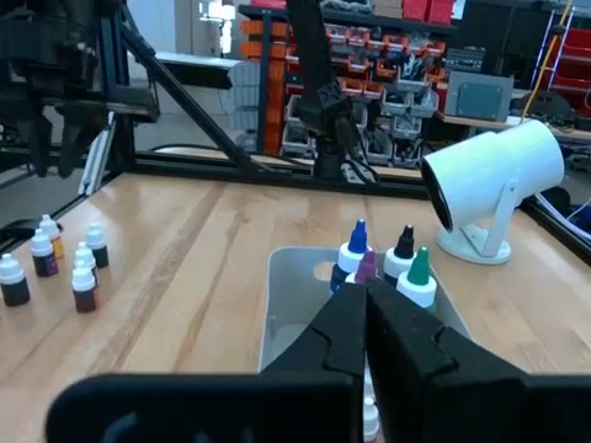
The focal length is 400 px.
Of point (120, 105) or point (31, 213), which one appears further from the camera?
point (31, 213)

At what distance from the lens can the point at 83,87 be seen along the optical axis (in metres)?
0.405

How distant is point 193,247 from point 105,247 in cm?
9.8

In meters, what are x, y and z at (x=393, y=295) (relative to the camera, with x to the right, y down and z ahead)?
(0.023, 0.017, 0.090)

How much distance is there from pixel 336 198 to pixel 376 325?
1.955ft

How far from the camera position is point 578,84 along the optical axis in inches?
135.84

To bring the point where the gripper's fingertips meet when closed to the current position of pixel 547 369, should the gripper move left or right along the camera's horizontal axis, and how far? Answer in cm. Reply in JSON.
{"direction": "right", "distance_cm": 20.9}

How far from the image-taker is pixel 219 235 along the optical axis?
0.529 m

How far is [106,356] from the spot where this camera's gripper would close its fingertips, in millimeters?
291

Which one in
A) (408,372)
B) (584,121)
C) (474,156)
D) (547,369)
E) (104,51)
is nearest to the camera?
(408,372)

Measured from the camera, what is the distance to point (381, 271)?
0.330m

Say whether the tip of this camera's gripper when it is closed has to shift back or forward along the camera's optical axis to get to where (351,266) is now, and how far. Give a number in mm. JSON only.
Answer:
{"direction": "forward", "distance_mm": 196}

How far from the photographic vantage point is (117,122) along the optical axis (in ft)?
2.199

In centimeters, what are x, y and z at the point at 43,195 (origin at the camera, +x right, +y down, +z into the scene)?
(-147.7, -15.6, 245.2)

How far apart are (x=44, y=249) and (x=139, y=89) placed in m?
0.184

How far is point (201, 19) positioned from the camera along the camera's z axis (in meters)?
4.229

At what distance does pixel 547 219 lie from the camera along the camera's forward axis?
630 millimetres

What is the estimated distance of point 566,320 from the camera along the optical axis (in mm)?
409

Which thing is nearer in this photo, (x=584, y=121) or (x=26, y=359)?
(x=26, y=359)

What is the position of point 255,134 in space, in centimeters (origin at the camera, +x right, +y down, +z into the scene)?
(-25.6, -56.8, 264.5)

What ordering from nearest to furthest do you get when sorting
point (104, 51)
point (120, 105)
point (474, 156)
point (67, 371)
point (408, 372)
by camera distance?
point (408, 372) → point (67, 371) → point (120, 105) → point (474, 156) → point (104, 51)

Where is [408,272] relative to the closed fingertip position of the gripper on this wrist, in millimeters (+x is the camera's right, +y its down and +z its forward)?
(63, 18, 173)

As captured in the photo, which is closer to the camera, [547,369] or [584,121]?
[547,369]

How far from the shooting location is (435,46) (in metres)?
2.034

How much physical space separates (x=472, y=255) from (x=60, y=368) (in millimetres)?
459

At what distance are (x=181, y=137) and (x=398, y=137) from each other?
71.03 inches

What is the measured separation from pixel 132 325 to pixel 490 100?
2.206 m
